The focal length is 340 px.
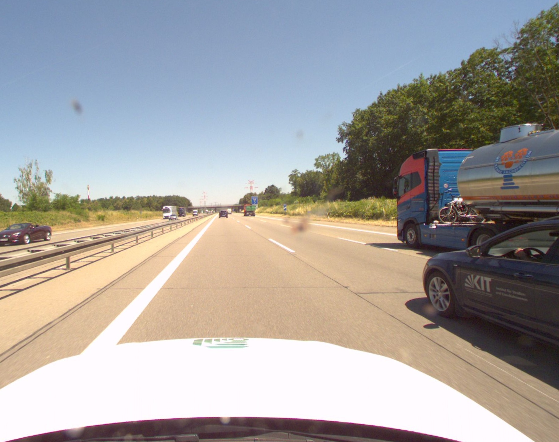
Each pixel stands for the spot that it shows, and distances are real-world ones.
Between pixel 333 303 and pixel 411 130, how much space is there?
4548 cm

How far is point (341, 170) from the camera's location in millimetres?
72391

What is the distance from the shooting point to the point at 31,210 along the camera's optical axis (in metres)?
48.8

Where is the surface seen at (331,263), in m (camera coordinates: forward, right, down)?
(10.06, 1.33, 1.17)

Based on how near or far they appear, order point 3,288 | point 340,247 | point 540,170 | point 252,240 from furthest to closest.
point 252,240, point 340,247, point 540,170, point 3,288

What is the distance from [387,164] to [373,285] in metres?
56.6

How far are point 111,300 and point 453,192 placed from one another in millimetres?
11294

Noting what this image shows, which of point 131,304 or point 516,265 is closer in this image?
point 516,265

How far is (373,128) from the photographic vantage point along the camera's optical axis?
187ft

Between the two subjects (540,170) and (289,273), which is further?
(540,170)

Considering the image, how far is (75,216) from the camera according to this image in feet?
180

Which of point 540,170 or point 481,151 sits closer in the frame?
point 540,170

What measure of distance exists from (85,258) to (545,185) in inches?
509

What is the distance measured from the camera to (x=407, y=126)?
159ft

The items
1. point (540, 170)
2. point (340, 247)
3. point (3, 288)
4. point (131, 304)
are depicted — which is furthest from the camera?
point (340, 247)

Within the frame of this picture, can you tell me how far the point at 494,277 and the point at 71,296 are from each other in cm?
632

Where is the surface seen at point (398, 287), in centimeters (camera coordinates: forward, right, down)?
(718, 217, 125)

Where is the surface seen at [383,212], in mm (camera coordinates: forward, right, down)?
(36543, 9835, -860)

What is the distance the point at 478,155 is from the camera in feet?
42.4

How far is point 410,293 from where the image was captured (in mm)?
6662

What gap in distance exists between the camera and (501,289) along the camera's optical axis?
4420 millimetres

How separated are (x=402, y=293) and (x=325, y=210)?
157 feet

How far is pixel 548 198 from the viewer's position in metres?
9.41
